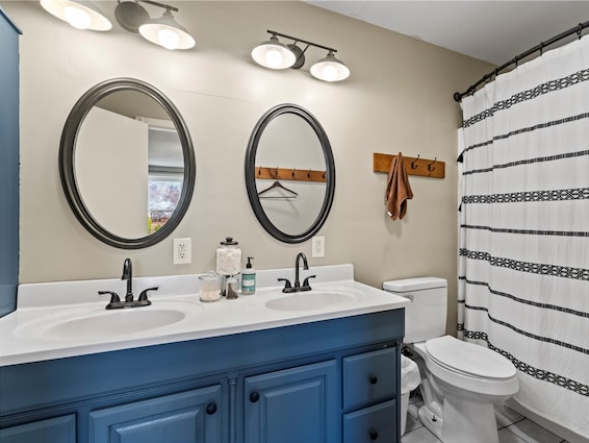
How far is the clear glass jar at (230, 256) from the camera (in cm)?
150.6
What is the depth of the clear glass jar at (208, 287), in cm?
142.1
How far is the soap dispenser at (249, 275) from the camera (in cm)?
154.6
